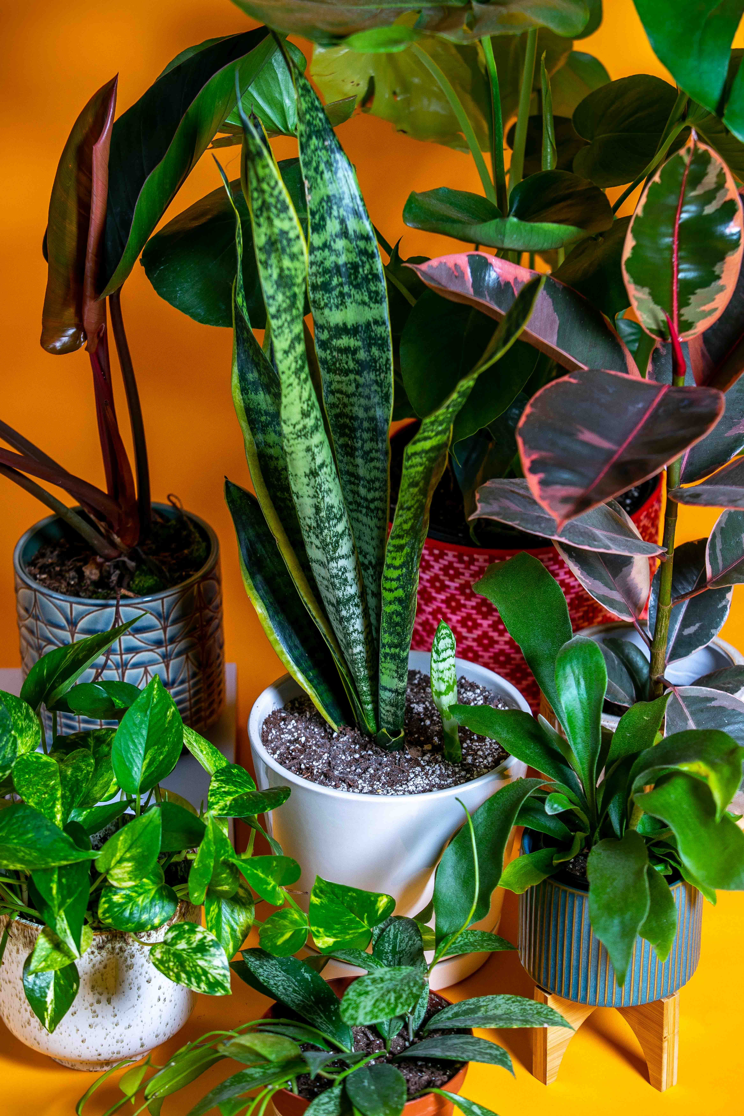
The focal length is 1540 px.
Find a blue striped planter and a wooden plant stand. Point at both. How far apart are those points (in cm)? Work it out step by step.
Blue striped planter: at (588, 958), depth ≈ 92.5 cm
Wooden plant stand: at (641, 1025), depth ≈ 97.6 cm
Offset in the image plane ≈ 6.9 cm
Depth offset = 97.6 - 92.5 = 5.1 cm
Distance = sqrt(offset in the image plane^2 + depth offset^2) = sqrt(6.9^2 + 5.1^2) = 8.6 cm
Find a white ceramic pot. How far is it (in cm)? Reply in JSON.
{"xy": [378, 821], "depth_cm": 96.3}
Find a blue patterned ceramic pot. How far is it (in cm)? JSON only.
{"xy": [145, 644], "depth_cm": 115.9}
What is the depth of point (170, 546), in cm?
125.2
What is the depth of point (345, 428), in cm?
97.5
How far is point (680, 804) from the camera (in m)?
0.840
